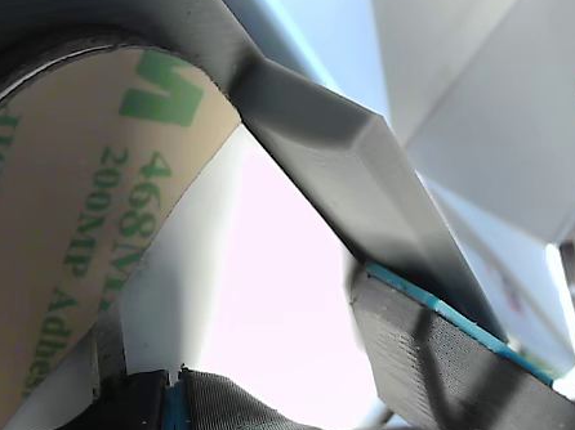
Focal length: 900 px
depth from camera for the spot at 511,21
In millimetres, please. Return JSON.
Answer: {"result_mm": 344}
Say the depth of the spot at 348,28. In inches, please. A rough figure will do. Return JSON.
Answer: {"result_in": 11}
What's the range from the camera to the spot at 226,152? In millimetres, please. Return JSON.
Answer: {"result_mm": 118}
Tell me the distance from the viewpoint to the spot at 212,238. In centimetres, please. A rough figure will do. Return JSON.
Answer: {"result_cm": 12}
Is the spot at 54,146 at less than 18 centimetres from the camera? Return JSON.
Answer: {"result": true}
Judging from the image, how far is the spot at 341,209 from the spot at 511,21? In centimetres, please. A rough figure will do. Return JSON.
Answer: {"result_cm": 24}
